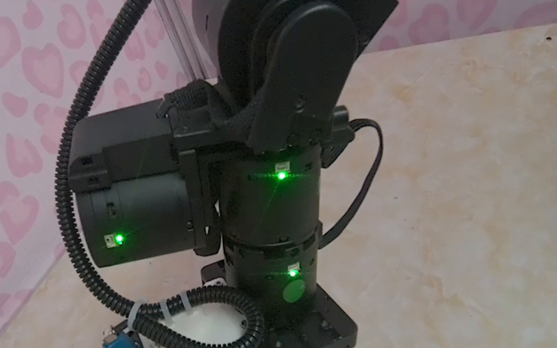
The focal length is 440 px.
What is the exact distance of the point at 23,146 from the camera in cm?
60.1

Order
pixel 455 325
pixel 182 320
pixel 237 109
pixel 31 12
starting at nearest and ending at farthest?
pixel 237 109
pixel 182 320
pixel 455 325
pixel 31 12

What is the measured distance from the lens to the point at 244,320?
0.820 feet

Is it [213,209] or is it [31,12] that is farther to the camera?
[31,12]

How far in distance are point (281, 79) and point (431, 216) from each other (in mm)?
329

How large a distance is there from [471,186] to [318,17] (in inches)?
14.28

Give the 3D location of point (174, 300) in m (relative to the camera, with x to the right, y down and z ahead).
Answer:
(-0.062, 0.070, 0.247)

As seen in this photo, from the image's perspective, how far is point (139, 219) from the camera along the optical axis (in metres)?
0.20

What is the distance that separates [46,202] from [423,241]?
0.52 meters

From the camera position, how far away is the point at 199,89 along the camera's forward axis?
0.728 ft

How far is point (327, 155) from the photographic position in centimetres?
23.9

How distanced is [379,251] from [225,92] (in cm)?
29.2

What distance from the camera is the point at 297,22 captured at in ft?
0.56

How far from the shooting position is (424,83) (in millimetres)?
649

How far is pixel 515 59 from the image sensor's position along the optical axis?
62.9 centimetres

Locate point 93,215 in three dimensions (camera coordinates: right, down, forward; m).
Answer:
(-0.087, 0.018, 0.196)

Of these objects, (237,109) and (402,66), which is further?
(402,66)

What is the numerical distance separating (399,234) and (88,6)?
59.0 centimetres

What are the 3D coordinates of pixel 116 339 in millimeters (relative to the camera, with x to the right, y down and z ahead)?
(-93, 88, 232)

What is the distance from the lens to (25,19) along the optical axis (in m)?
0.62

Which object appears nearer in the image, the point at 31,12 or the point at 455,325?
the point at 455,325

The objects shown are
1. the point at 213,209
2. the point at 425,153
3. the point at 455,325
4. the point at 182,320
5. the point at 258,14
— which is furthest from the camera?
the point at 425,153

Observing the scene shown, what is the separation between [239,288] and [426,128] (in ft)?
1.29
